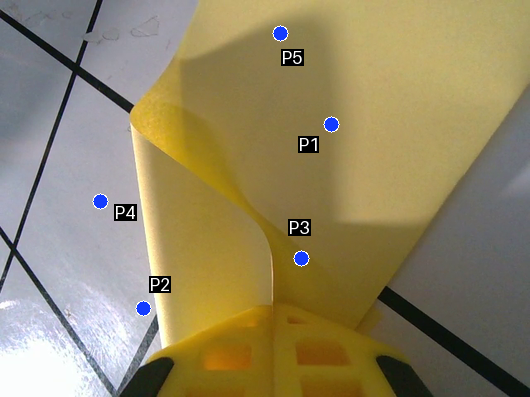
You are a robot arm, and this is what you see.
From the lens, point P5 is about 9.5 cm away.
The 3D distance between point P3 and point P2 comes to 6.9 cm.
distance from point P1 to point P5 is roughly 3.3 cm
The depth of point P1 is 8.7 cm.
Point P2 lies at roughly 12.3 cm from the camera.
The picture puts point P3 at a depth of 9.0 cm.
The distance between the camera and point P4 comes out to 13.6 cm.
